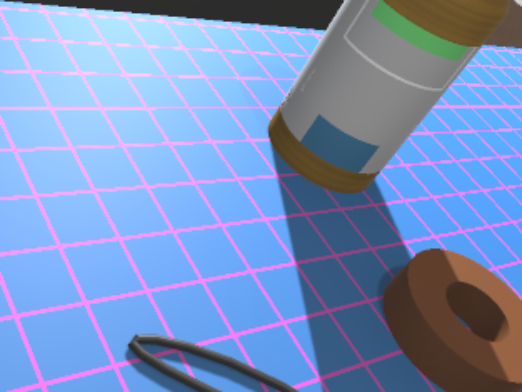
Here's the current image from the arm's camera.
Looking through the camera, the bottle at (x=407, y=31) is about 30 cm away.
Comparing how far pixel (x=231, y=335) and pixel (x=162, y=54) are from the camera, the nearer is pixel (x=231, y=335).
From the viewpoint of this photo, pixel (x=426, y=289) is 30 cm away.
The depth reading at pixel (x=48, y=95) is 30 cm.
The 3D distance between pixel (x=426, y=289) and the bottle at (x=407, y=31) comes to 11 cm.
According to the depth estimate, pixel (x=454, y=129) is 49 cm from the camera.
